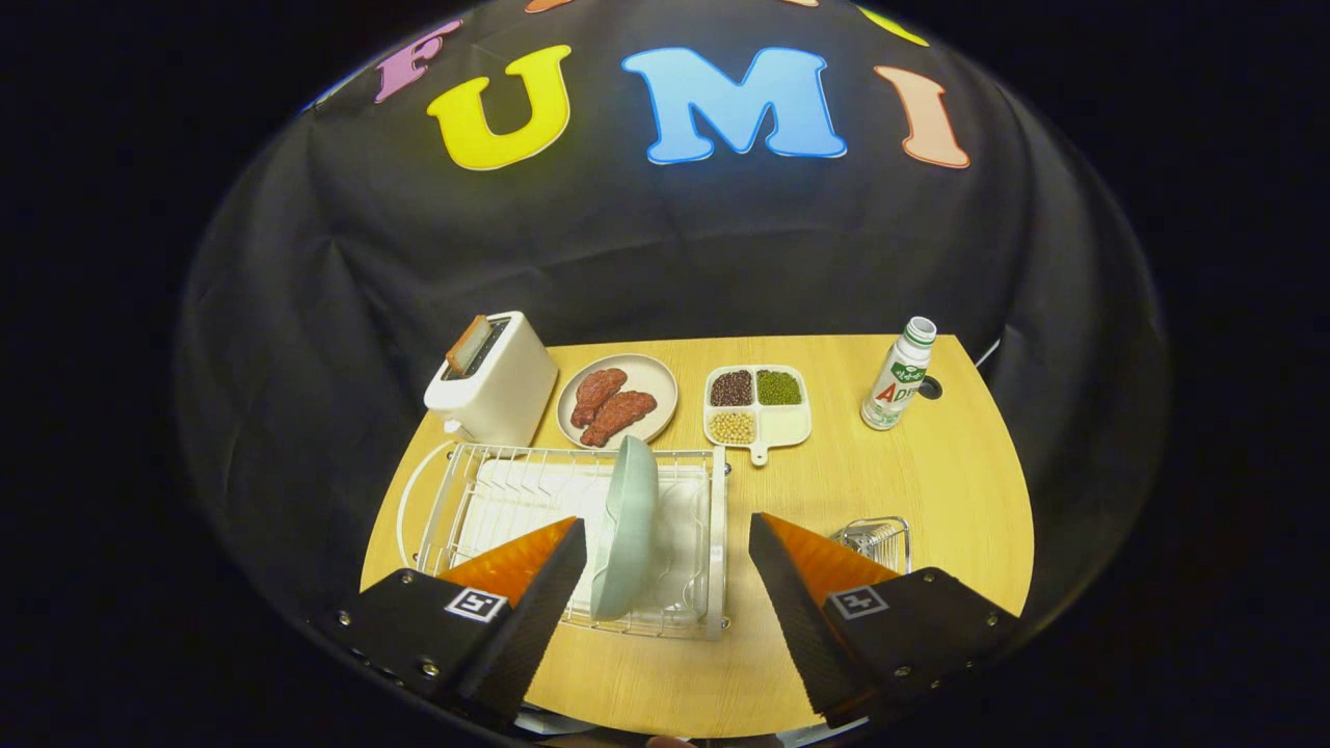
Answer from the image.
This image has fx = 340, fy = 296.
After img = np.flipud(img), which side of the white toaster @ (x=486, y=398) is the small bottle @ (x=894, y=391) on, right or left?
right
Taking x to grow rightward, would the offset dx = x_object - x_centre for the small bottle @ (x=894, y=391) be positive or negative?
positive
